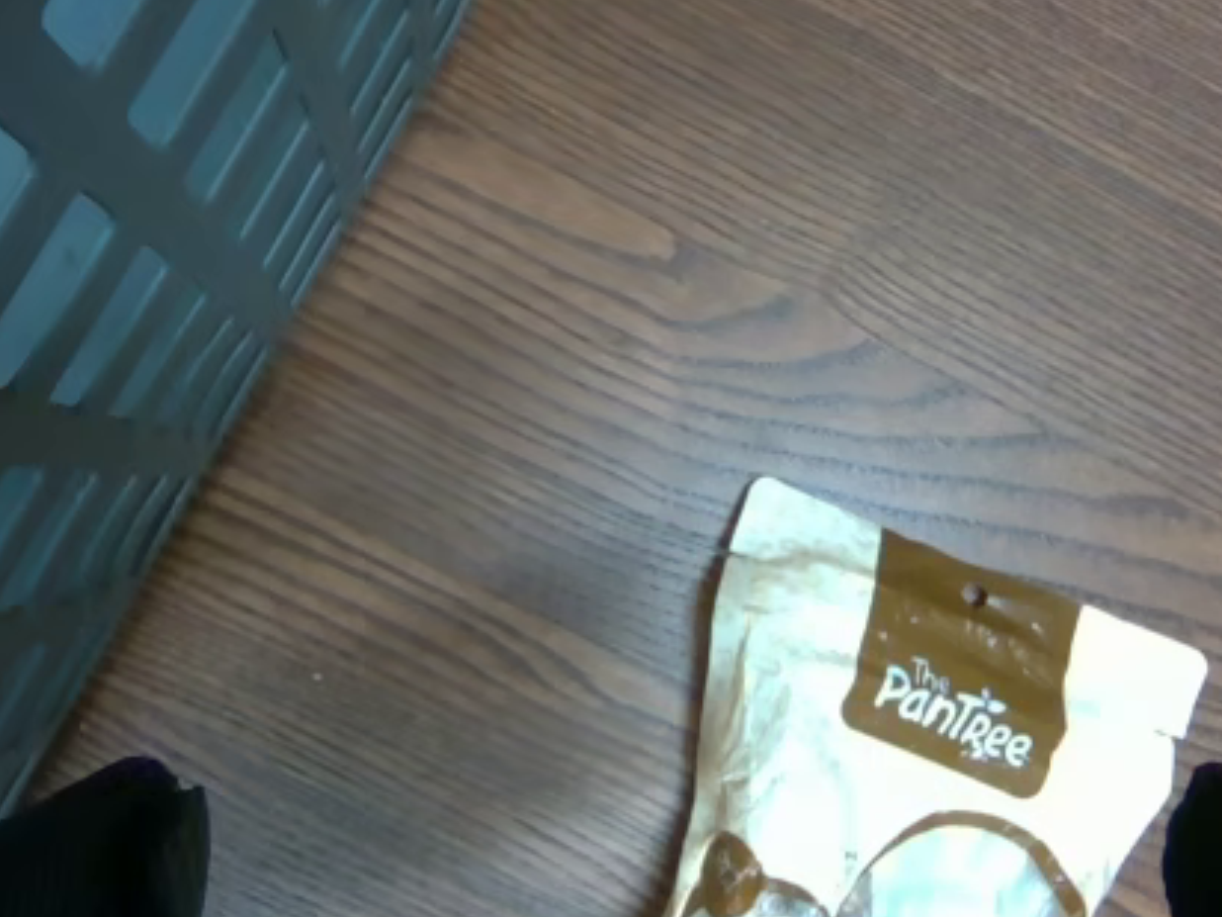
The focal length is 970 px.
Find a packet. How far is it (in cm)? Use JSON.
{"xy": [950, 713], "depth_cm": 27.7}
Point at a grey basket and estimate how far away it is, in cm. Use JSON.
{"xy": [45, 135], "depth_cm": 11.2}
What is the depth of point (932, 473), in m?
0.304
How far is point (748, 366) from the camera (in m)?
0.299
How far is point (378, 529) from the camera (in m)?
0.282
